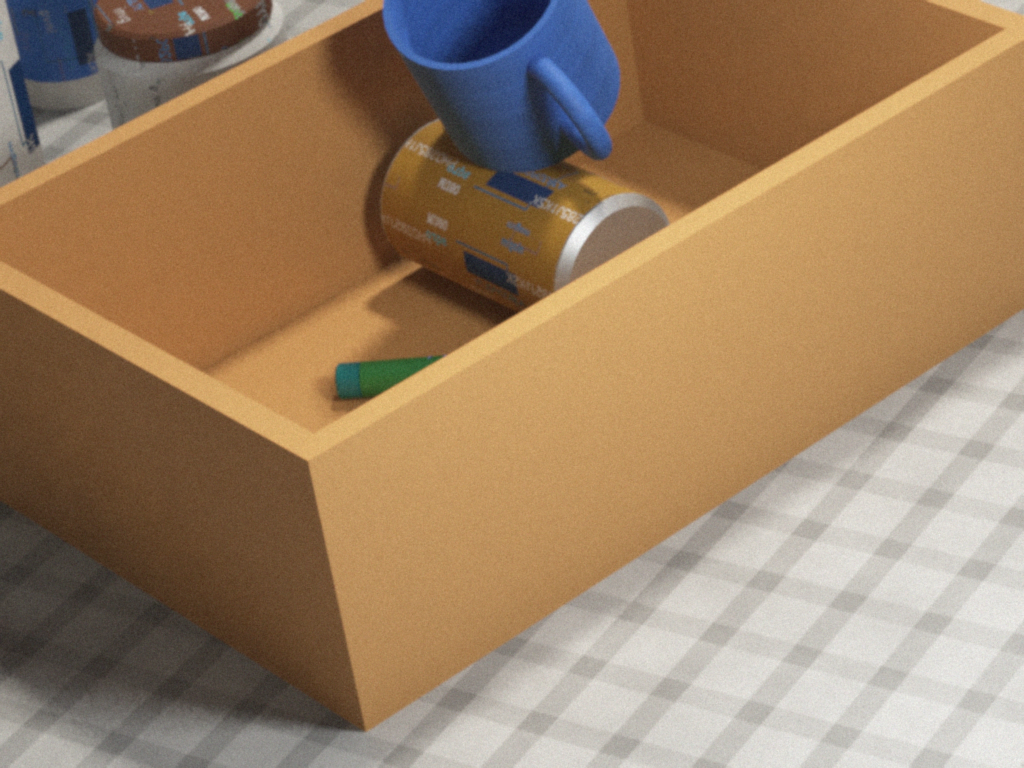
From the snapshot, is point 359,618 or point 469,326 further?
point 469,326

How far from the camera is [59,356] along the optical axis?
1361 millimetres

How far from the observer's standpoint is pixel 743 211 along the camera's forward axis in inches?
53.02

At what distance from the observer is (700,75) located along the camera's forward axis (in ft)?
5.27

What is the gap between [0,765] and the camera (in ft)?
4.33

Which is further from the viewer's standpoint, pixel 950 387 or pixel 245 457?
pixel 950 387

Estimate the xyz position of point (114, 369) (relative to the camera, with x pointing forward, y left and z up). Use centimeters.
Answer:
(132.9, 14.7, 0.5)

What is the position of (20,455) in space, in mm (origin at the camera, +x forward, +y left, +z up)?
(1434, 196, -29)

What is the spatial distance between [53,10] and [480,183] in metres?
0.32

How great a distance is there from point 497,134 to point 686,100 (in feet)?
0.57

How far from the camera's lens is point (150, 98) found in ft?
5.29

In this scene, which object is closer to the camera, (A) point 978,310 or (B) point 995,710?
(B) point 995,710

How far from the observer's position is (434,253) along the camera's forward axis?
1.52m

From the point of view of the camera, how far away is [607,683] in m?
1.31

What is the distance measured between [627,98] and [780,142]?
9.3cm

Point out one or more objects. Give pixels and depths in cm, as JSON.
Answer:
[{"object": "mug", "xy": [515, 86], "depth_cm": 144.6}]

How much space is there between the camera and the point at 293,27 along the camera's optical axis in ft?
5.89

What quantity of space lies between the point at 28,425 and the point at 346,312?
0.614ft
